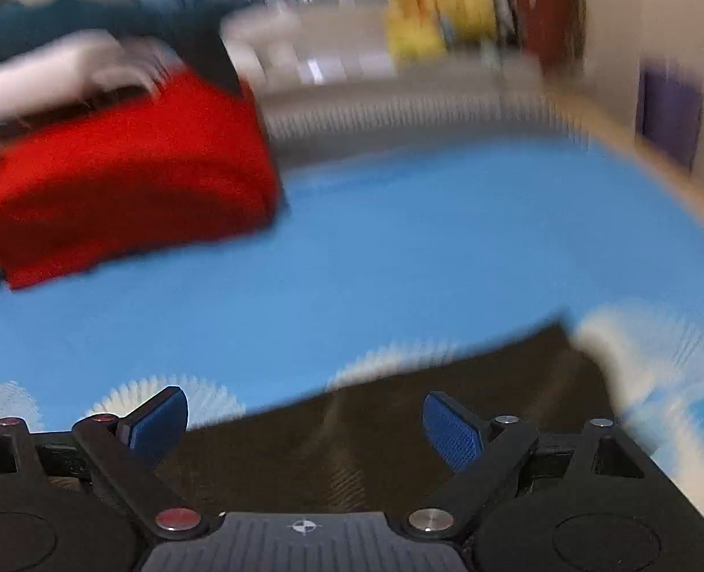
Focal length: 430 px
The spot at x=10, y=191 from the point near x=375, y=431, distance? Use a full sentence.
Taking depth into account, the spot at x=10, y=191 and the point near x=375, y=431 are 64.5 centimeters apart.
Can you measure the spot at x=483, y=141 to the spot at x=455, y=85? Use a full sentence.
The distance of the spot at x=483, y=141 from the spot at x=455, y=85 is about 22.7 centimeters.
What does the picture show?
A blurry view past a robotic gripper shows dark cloth lying on a blue patterned sheet, with a pile of fabric including a red piece behind it.
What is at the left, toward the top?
A pile of folded fabric
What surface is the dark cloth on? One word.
Bed
